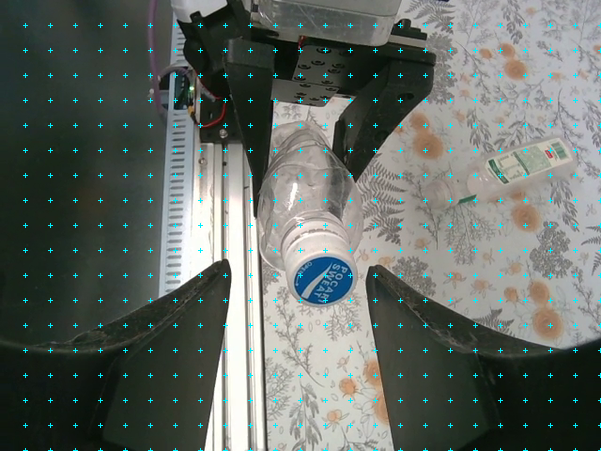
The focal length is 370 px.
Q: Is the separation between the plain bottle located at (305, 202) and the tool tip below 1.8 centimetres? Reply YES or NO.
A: NO.
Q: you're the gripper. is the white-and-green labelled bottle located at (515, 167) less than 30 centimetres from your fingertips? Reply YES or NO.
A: NO.
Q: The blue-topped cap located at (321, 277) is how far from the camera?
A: Approximately 15 centimetres.
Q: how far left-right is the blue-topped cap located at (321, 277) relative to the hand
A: Right by 1 centimetre.
